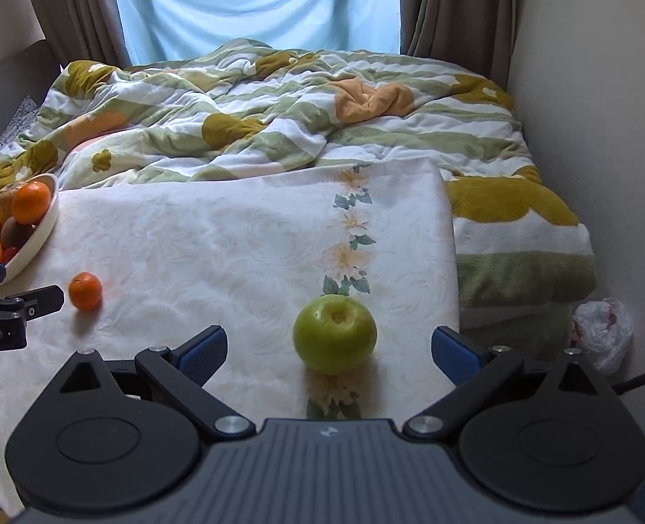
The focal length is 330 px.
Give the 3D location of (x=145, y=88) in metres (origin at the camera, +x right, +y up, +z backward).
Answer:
(-0.523, 0.504, -0.769)

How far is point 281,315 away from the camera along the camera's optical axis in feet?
0.79

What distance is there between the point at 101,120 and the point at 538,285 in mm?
1104

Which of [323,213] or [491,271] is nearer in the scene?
[323,213]

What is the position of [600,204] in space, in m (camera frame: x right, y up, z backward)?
(0.611, 0.120, -0.523)

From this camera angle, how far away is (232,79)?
90.4 cm

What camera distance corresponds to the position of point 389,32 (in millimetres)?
1136

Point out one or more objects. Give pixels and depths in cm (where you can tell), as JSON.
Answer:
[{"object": "bowl", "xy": [36, 240]}, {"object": "green apple", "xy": [335, 333], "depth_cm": 18.5}, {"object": "white plastic bag", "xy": [602, 333], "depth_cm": 43.8}, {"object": "mandarin", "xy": [86, 291], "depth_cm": 23.5}]

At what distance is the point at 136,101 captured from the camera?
2.506 feet

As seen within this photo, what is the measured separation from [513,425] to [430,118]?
77.6cm

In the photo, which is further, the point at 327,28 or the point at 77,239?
the point at 327,28

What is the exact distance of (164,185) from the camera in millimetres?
359

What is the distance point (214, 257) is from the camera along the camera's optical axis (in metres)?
0.28

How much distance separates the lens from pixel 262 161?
1.811ft

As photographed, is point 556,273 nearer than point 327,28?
Yes

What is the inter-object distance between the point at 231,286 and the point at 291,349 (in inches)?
2.90

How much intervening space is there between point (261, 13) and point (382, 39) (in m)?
0.53

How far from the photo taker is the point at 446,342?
4.62 inches
